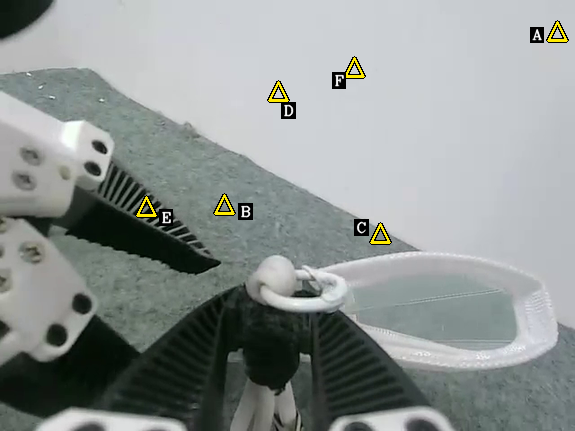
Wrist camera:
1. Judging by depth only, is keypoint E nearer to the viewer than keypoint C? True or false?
True.
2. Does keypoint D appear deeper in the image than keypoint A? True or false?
True.
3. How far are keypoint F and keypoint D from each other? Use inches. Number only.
4.3
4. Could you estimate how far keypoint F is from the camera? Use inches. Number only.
19.0
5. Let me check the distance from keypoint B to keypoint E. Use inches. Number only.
13.3
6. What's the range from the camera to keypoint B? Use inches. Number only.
18.9
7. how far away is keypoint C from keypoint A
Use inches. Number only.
11.1
